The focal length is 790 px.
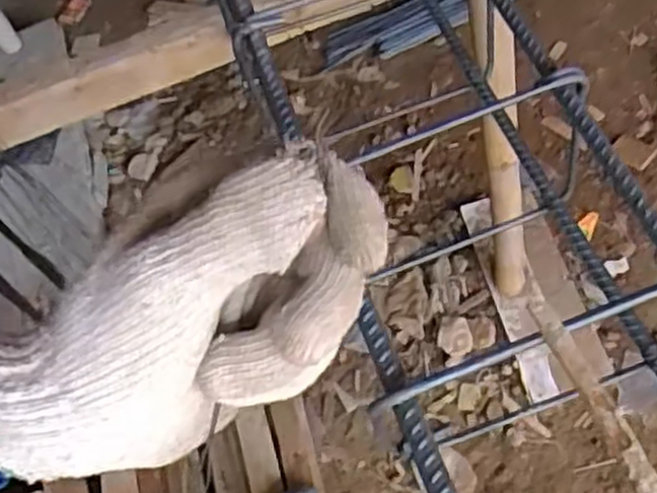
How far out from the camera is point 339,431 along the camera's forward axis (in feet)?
4.99

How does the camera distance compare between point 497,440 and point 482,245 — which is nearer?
point 497,440

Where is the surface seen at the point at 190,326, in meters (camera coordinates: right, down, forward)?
(-0.044, 0.025, 0.263)

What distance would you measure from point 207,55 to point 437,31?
1255 mm

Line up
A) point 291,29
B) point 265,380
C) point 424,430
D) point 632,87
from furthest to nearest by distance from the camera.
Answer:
point 632,87 → point 291,29 → point 424,430 → point 265,380

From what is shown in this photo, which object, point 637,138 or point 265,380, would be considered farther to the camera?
point 637,138

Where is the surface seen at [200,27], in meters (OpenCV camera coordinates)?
(-0.134, -0.231, 0.839)

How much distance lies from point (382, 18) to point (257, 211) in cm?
186.8

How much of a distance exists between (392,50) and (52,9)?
119.6 centimetres

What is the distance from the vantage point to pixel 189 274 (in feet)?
0.84

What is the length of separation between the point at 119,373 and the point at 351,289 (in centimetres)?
7.9

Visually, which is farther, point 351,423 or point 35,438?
point 351,423

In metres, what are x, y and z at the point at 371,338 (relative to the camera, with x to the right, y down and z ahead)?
(0.025, 0.052, 0.454)

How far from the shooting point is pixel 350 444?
4.928 ft

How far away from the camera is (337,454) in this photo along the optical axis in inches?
58.95

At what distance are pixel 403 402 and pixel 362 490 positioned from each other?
1.09 meters

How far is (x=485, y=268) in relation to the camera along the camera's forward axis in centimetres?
162.1

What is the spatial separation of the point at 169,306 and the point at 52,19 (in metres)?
2.55

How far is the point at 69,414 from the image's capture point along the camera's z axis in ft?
0.92

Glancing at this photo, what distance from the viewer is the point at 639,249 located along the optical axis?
1597 mm

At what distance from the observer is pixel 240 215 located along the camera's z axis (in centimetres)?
25.2

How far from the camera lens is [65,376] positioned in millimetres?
274

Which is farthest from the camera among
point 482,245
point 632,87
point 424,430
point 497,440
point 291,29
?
point 632,87
